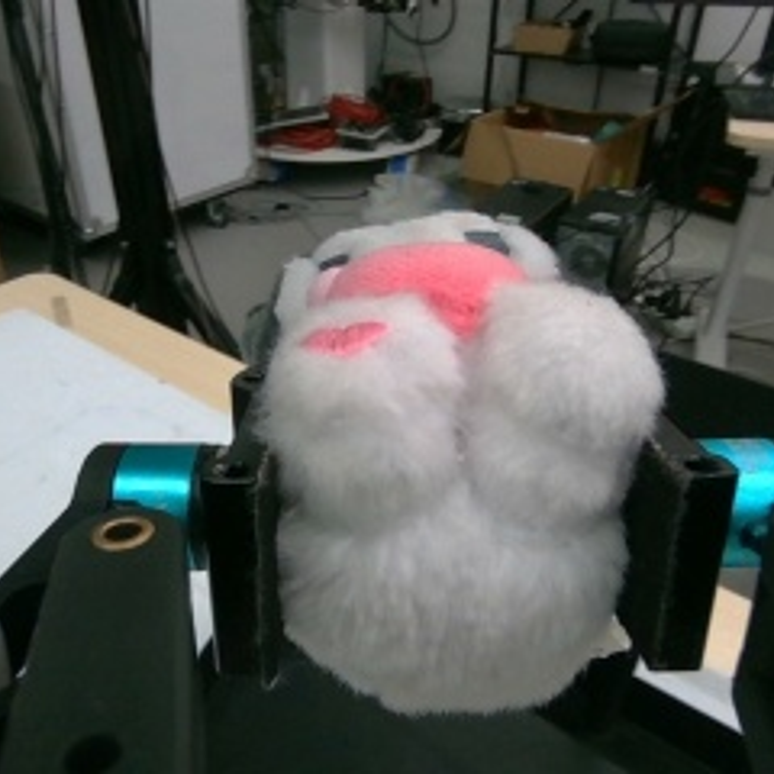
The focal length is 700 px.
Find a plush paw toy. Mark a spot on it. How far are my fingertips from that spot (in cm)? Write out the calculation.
Where the fingertips would meet: pixel (416, 426), depth ≈ 11.2 cm
Plush paw toy: pixel (462, 395), depth ≈ 8.4 cm
Forward = object depth − fingertip depth = 8.4 − 11.2 = -2.8 cm
Right of the fingertips ≈ 0.3 cm
Down from the fingertips ≈ -0.5 cm
Total distance = √(forward² + right² + down²) = √((-2.8)² + 0.3² + (-0.5)²) = 2.9 cm
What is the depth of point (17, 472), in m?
0.434
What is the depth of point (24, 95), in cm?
117.3
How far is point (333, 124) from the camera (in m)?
2.850
